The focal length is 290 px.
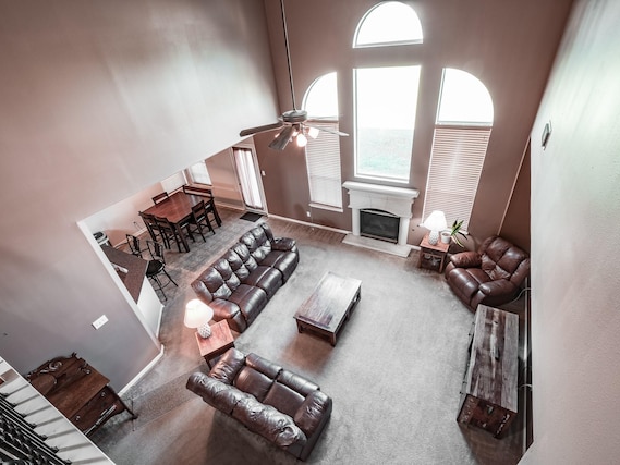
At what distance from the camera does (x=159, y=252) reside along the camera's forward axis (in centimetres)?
722

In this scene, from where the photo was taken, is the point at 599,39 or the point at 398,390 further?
the point at 398,390

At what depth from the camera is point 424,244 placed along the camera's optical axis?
19.1 feet

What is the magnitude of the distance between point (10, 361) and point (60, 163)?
2.22 meters

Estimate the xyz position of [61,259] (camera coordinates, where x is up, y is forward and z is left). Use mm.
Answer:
(-313, 3349, 2850)

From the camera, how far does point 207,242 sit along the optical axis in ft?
25.1

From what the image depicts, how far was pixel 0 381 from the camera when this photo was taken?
2377 mm

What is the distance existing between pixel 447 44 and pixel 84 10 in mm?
4724

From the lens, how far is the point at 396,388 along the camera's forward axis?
407 cm

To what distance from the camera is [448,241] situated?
5794 mm

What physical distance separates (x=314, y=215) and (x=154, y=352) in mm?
4516

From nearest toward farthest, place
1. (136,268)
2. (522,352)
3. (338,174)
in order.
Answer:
(522,352)
(136,268)
(338,174)

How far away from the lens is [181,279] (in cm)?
647

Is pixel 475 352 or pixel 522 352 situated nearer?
pixel 475 352

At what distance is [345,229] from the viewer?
23.7ft

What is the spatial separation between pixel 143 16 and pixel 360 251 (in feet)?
17.8

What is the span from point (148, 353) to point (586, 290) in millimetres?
5310

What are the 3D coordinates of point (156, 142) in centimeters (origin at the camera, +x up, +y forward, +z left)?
(125, 402, 212)

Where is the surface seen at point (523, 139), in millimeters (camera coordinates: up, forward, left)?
(1461, 4585, -3373)

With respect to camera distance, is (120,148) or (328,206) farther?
(328,206)

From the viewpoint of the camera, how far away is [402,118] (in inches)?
212

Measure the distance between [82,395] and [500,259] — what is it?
6.52m

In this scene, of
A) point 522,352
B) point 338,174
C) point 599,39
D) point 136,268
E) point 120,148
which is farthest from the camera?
point 338,174
